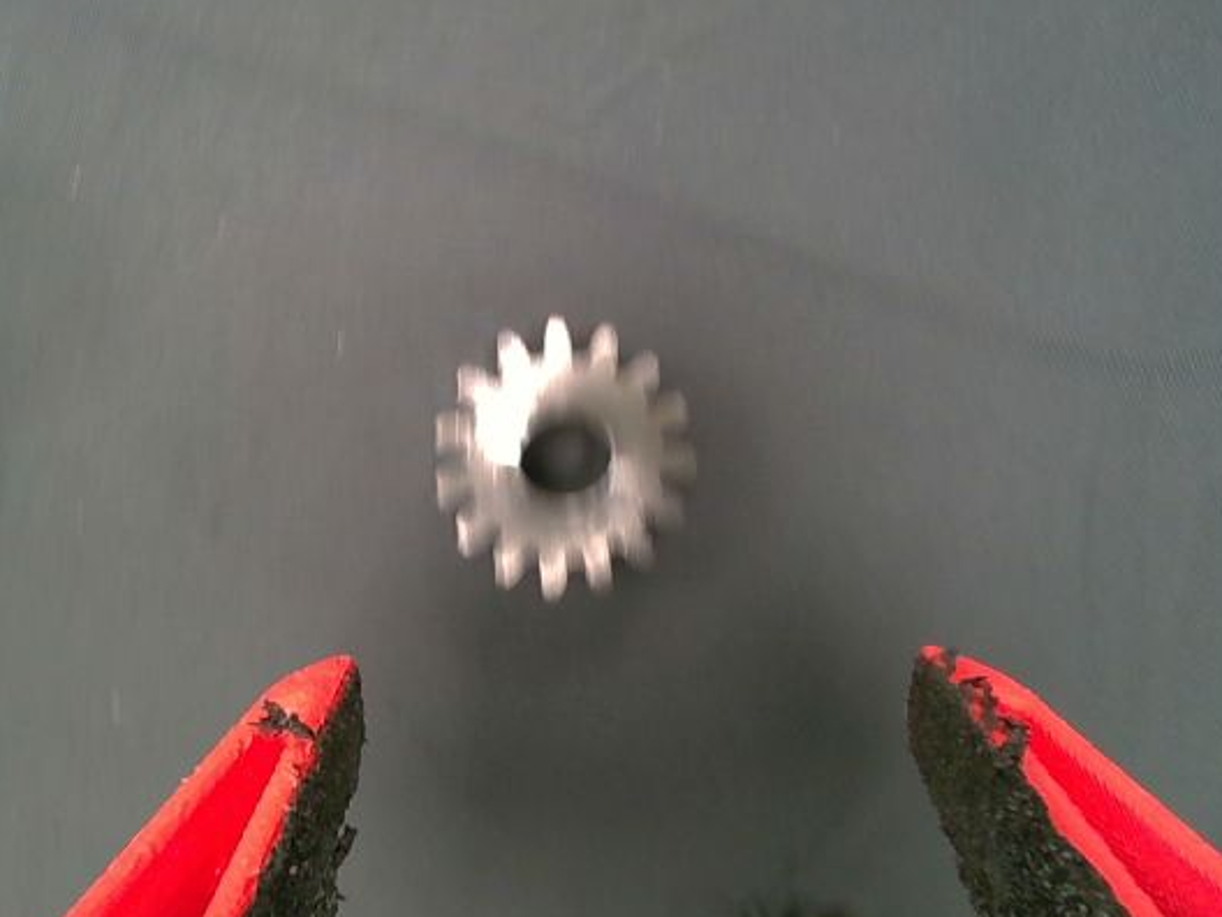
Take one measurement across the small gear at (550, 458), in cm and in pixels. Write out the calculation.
Real span ≈ 4.9 cm
Endpoints: (437, 477), (684, 437)
Span in pixels = √((684 − 437)² + (477 − 437)²) = 250 px
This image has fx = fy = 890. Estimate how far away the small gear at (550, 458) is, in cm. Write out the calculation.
Distance from the camera = focal length × real span ÷ span in pixels = 890 × 4.9 ÷ 250 = 17.4 cm
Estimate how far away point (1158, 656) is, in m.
0.20
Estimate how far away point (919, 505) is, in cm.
18.9
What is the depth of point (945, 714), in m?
0.09
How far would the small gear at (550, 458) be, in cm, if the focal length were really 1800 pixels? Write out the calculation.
Distance from the camera = focal length × real span ÷ span in pixels = 1800 × 4.9 ÷ 250 = 35.3 cm
